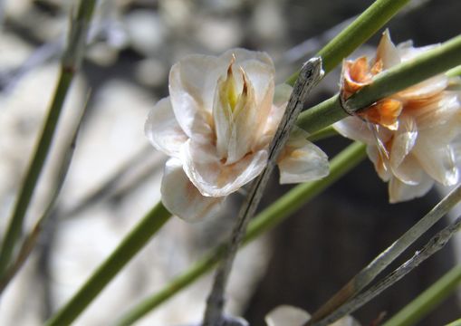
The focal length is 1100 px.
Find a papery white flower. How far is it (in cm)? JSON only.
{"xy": [223, 130], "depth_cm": 8.6}
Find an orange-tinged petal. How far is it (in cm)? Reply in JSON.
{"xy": [185, 195], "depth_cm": 8.6}
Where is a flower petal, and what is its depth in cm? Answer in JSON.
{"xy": [218, 170], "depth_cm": 8.6}
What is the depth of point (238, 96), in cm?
8.5
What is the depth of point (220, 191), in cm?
8.4
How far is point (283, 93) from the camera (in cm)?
8.8
